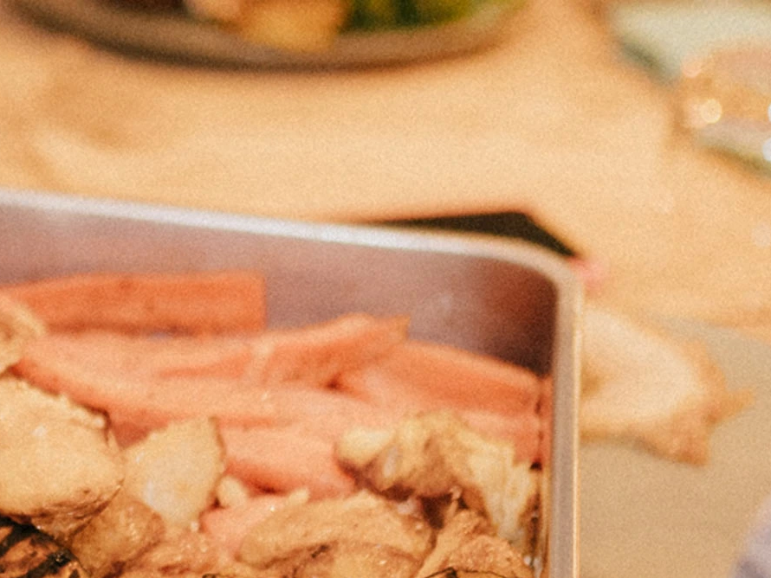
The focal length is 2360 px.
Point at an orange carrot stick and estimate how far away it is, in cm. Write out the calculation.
Position in the image: (239, 349)
Edge pixels: (40, 353), (408, 331)
Apparent size = sqrt((408 - 40)**2 + (353 - 331)**2) = 369 px
Physical size ~ 14.7 cm
Depth = focal length * physical size / apparent size = 2360 * 14.7 / 369 = 94.0 cm
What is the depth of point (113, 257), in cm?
97.8
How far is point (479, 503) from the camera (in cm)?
83.6
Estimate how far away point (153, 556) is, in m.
0.804
